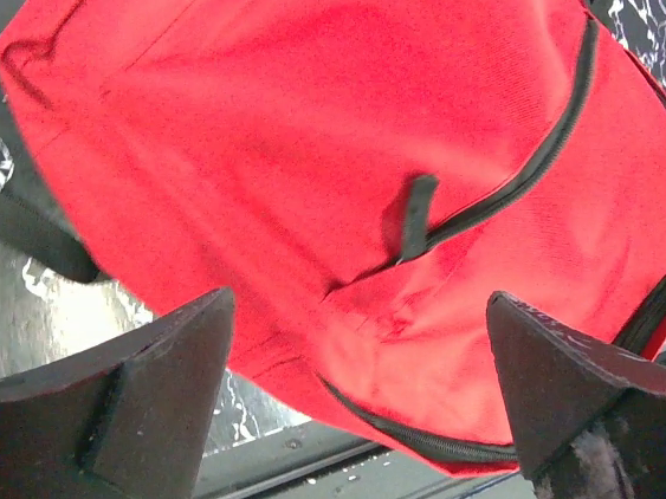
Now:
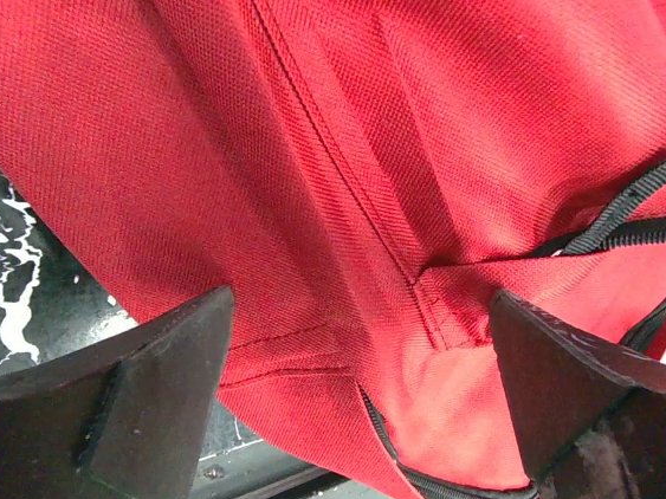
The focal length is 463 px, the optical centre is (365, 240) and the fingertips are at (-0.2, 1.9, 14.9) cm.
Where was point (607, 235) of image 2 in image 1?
[426, 239]
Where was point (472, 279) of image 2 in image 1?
[365, 291]
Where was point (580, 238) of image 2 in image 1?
[406, 247]
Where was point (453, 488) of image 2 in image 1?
[455, 443]
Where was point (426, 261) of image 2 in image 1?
[327, 284]
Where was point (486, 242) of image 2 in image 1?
[354, 266]
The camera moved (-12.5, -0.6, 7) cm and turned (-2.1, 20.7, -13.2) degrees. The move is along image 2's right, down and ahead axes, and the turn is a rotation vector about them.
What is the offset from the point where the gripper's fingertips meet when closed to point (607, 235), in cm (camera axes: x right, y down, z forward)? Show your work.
In image 1: (426, 239)
Lens distortion: small
With the camera's turn undone = (426, 239) rotated by (2.1, -20.7, 13.2) degrees = (259, 216)
Parallax in x = 259 - 607 = -348 px
Pixels from centre = 259 - 365 = -106 px
Depth = (focal length * move right - pixels from centre * move ahead) / parallax = (463 * (-12.5) - (-106) * 7) / (-348) = (-5787.5 - (-742)) / (-348) = -5045.5 / (-348) = 14.5 cm
Right of the camera = (x - centre x) * depth / focal length = (607 - 365) * 14.5 / 463 = 7.6 cm
Down from the camera = (y - centre y) * depth / focal length = (235 - 240) * 14.5 / 463 = -0.2 cm
Offset = (right, down, depth) - fingertips = (7.6, -0.2, 14.5) - (-0.2, 1.9, 14.9) = (7.8, -2.1, -0.4) cm
Between the fingers? no
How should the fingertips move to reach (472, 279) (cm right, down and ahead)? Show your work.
In image 1: (365, 291)
Lens distortion: small
With the camera's turn undone = (365, 291) rotated by (2.1, -20.7, 13.2) degrees = (181, 255)
Parallax in x = 181 - 472 = -291 px
Pixels from centre = 181 - 365 = -184 px
Depth = (focal length * move right - pixels from centre * move ahead) / parallax = (463 * (-12.5) - (-184) * 7) / (-291) = (-5787.5 - (-1288)) / (-291) = -4499.5 / (-291) = 15.5 cm
Right of the camera = (x - centre x) * depth / focal length = (472 - 365) * 15.5 / 463 = 3.6 cm
Down from the camera = (y - centre y) * depth / focal length = (279 - 240) * 15.5 / 463 = 1.3 cm
Offset = (right, down, depth) - fingertips = (3.6, 1.3, 15.5) - (-0.2, 1.9, 14.9) = (3.8, -0.6, 0.6) cm
Between the fingers? maybe
